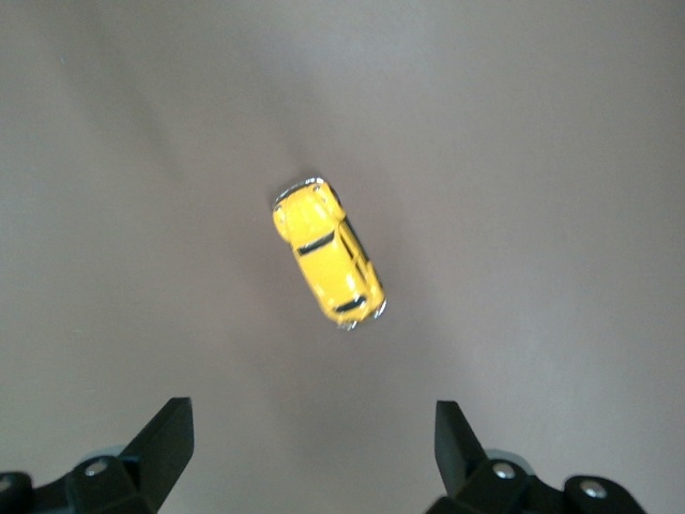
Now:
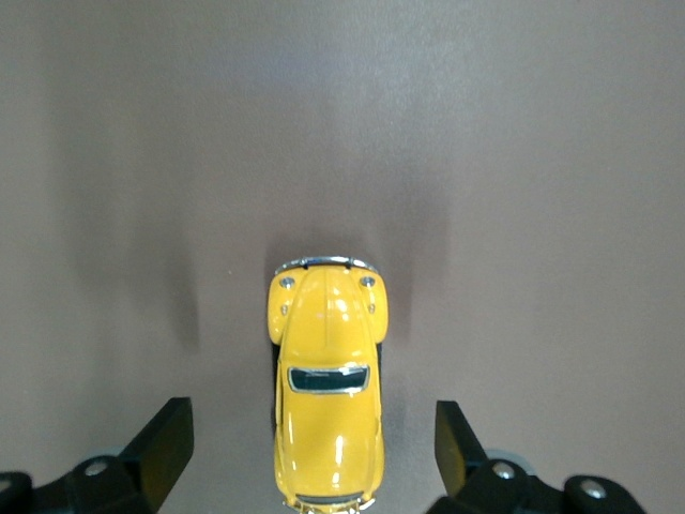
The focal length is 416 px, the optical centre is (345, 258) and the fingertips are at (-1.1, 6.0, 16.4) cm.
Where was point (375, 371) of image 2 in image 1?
[339, 230]
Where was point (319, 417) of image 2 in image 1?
[320, 265]
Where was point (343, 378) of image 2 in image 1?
[322, 240]
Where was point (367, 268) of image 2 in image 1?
[315, 181]
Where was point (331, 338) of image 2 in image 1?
[308, 222]
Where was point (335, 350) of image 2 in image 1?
[314, 230]
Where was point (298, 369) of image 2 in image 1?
[300, 245]
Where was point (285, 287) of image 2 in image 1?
[278, 210]
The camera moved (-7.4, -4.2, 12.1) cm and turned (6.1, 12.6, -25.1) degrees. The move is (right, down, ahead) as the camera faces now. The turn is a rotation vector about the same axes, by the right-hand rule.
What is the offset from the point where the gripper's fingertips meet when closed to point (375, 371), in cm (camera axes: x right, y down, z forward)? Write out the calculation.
In image 1: (339, 230)
Lens distortion: small
Corrected for the turn = (339, 230) rotated by (-6.1, -12.6, 25.1) degrees = (252, 253)
Parallax in x = 252 − 375 = -123 px
Pixels from centre = 252 − 345 = -93 px
Depth = (focal length × move right − pixels from centre × move ahead) / parallax = (416 × (-7.4) − (-93) × 12.1) / (-123) = (-3078.4 − (-1125.3)) / (-123) = -1953.1 / (-123) = 15.9 cm
Right of the camera = (x − centre x) × depth / focal length = (375 − 345) × 15.9 / 416 = 1.1 cm
Down from the camera = (y − centre y) × depth / focal length = (371 − 258) × 15.9 / 416 = 4.3 cm
Offset = (right, down, depth) − fingertips = (1.1, 4.3, 15.9) − (-1.1, 6.0, 16.4) = (2.2, -1.7, -0.5) cm
Would closing now pinch that exact spot? maybe
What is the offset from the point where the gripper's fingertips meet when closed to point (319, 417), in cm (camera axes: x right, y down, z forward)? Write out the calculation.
In image 1: (320, 265)
Lens distortion: small
Corrected for the turn = (320, 265) rotated by (-6.1, -12.6, 25.1) degrees = (217, 277)
Parallax in y = 277 − 417 = -140 px
Pixels from centre = 277 − 258 = 19 px
Depth = (focal length × move down − pixels from centre × move ahead) / parallax = (416 × (-4.2) − 19 × 12.1) / (-140) = (-1747.2 − 229.9) / (-140) = -1977.1 / (-140) = 14.1 cm
Right of the camera = (x − centre x) × depth / focal length = (319 − 345) × 14.1 / 416 = -0.9 cm
Down from the camera = (y − centre y) × depth / focal length = (417 − 258) × 14.1 / 416 = 5.4 cm
Offset = (right, down, depth) − fingertips = (-0.9, 5.4, 14.1) − (-1.1, 6.0, 16.4) = (0.2, -0.6, -2.3) cm
Would closing now pinch that exact spot? yes
